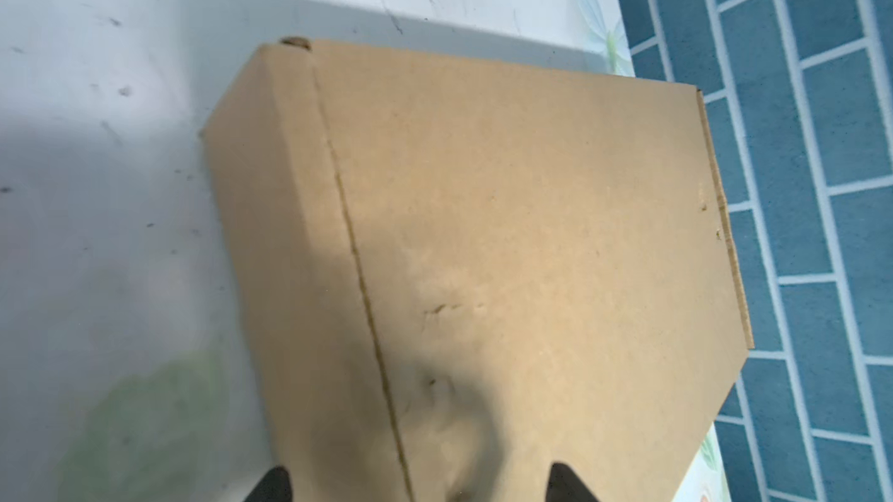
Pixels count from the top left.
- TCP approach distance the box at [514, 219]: 5 cm
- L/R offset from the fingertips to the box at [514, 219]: Right 3 cm
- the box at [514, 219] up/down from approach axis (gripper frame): Up 4 cm
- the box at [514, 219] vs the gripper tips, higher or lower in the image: Higher
